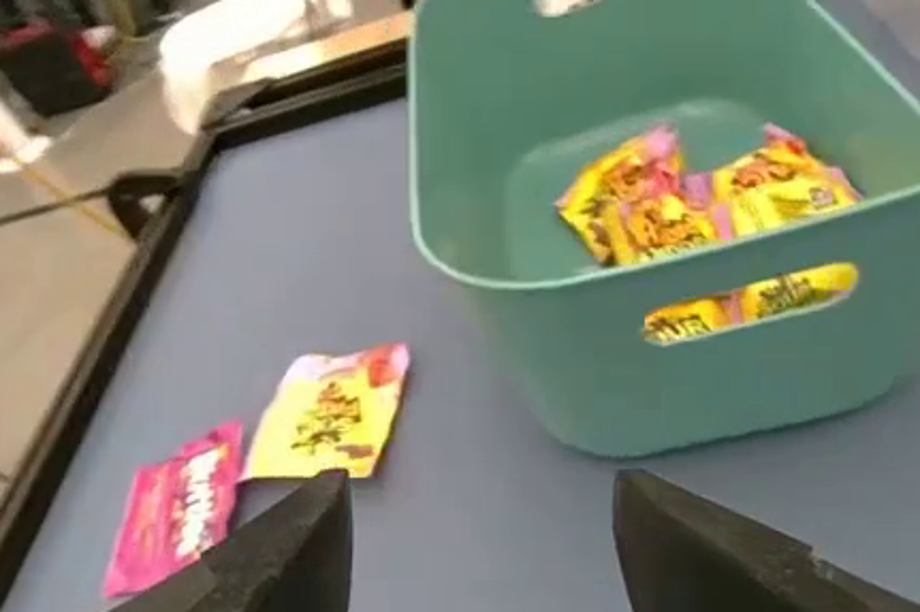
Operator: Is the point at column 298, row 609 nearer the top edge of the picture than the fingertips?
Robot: no
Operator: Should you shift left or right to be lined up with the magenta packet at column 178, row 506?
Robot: left
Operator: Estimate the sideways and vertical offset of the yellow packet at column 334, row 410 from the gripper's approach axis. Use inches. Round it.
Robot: left 2 inches, then down 3 inches
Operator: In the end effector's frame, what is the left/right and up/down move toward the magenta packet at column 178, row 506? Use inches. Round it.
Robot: left 5 inches, then down 5 inches
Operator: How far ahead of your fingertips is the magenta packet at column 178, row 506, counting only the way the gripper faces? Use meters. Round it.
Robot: 0.21 meters
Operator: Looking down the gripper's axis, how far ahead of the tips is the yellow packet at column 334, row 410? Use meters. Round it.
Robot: 0.23 meters
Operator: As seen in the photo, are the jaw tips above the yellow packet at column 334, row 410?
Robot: no
